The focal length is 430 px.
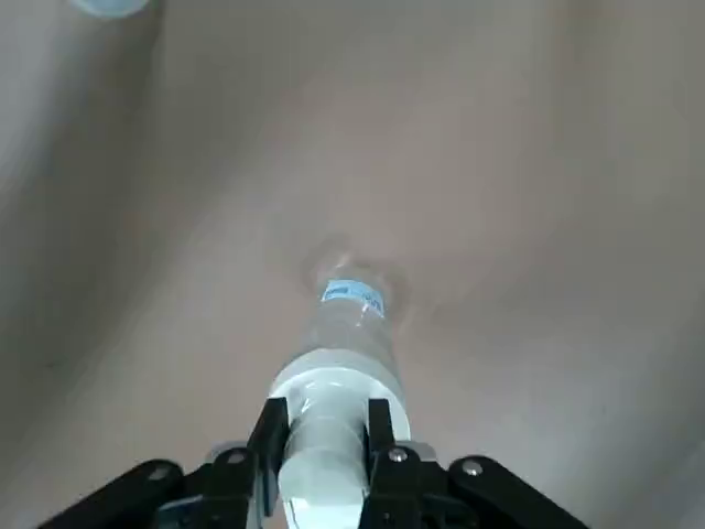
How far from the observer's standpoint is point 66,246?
39.6 centimetres

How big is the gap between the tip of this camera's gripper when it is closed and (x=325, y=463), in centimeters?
2.7

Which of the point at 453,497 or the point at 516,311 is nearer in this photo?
the point at 453,497

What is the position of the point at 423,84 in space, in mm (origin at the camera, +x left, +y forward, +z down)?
(-63, 386, -166)

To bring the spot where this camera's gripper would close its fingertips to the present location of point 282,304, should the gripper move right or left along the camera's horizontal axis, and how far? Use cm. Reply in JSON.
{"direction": "left", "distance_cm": 6.0}

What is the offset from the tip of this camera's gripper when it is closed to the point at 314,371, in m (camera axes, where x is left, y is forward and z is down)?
(0.007, 0.008, -0.014)

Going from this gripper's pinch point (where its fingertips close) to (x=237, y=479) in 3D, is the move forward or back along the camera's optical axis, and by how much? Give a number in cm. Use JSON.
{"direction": "back", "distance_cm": 5.7}

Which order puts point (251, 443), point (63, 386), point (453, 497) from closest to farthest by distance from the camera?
1. point (453, 497)
2. point (251, 443)
3. point (63, 386)

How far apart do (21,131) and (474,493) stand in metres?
0.468

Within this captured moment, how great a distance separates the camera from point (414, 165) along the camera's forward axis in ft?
1.298

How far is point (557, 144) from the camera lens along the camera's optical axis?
39.7 cm

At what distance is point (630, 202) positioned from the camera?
0.406 m

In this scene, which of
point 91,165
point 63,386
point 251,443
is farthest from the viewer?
point 63,386

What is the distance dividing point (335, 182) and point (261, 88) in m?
0.106

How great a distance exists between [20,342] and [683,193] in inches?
25.71

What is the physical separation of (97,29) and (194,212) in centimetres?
17.8

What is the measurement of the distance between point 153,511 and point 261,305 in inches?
12.43

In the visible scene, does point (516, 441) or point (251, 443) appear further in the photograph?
point (516, 441)

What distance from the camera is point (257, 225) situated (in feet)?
1.308

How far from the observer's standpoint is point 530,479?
17.39 inches

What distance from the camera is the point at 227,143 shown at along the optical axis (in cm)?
38.8

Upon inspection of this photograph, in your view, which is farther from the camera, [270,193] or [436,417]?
[436,417]

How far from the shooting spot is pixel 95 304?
40.4cm

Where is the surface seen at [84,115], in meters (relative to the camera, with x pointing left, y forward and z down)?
(0.243, 0.381, -0.136)

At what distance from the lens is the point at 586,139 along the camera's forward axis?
397 millimetres

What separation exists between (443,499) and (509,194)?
0.351 m

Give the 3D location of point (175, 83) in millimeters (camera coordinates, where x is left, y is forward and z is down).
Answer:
(160, 380, -164)
